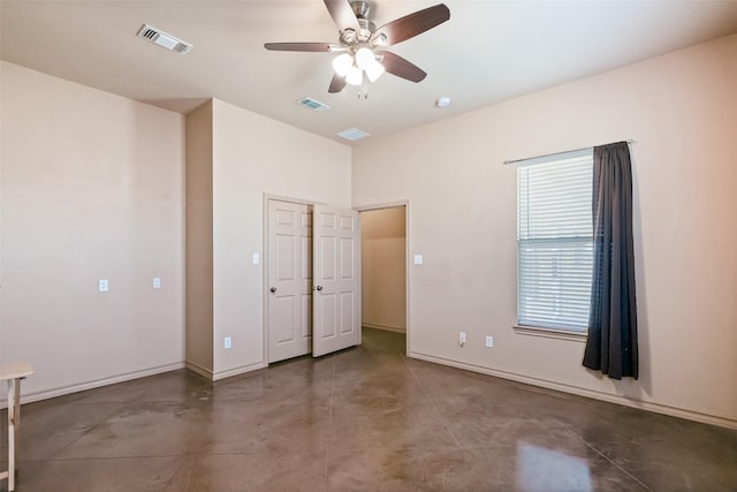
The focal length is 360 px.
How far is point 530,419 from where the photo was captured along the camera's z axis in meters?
2.90

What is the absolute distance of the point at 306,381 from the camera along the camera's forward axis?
3795 millimetres

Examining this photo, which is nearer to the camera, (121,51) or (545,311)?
(121,51)

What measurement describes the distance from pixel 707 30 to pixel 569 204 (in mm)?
1580

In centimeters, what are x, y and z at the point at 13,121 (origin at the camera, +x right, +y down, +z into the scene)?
(-315, -110, 320)

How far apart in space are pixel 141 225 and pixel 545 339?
14.6 ft

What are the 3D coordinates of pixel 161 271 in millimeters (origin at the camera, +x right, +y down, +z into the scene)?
(-2367, 290, 4121)

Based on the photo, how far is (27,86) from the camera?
326cm

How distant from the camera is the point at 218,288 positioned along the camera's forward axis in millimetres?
3902

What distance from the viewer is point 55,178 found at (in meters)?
3.40

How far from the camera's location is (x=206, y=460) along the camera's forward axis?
2.33 metres

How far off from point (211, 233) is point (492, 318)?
3.22m

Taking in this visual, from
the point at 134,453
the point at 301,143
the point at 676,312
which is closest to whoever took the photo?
the point at 134,453

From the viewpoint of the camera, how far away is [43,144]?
334 cm

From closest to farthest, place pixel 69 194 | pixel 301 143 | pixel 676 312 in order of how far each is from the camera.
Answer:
1. pixel 676 312
2. pixel 69 194
3. pixel 301 143

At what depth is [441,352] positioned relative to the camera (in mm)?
4410

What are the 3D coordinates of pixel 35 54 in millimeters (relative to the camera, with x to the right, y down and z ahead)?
(-2807, -1610, 3031)

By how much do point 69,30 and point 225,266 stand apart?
234cm

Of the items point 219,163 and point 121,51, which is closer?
point 121,51

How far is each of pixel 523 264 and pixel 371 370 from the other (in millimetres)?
2072

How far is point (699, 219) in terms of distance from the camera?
9.43ft

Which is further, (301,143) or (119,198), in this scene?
(301,143)

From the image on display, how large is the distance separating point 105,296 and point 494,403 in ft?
13.0
